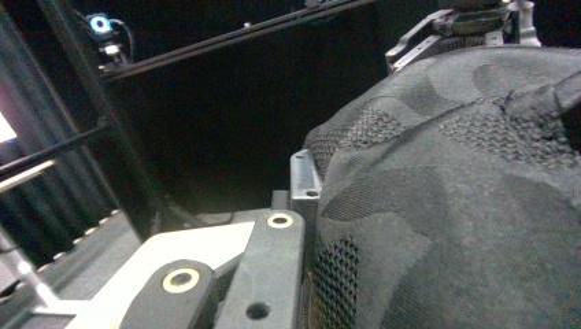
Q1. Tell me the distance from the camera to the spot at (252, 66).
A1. ~3.9 feet

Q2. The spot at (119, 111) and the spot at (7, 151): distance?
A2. ~3.4 feet

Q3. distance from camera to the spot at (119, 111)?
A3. ~4.4 feet

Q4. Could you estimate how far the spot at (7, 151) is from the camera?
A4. ~5.8 feet

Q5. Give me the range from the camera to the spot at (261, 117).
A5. ~4.2 feet

